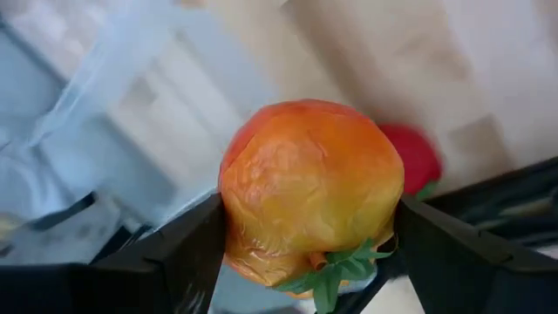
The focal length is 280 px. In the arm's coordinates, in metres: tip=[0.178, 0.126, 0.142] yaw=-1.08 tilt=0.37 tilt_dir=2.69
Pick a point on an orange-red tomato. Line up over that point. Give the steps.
Orange-red tomato: at (310, 192)
Spot straight below the gripper: (310, 207)
Error right in the picture ≈ 0.002 m
Error up in the picture ≈ 0.019 m
Picture right, in the arm's axes = (cos(yaw), sin(yaw)) = (cos(-1.08), sin(-1.08)) = (0.471, -0.882)
Picture up, in the arm's axes = (-sin(yaw), cos(yaw)) = (0.882, 0.471)
Move = error right * picture right + error up * picture up = 0.002 * (0.471, -0.882) + 0.019 * (0.882, 0.471) = (0.018, 0.007) m
Target = tip + move = (0.178, 0.126) + (0.018, 0.007) = (0.196, 0.133) m
Length of the move = sqrt(0.018^2 + 0.007^2) = 0.019 m
Lined up to begin with (within 0.02 m)? 0.019 < 0.02, so yes
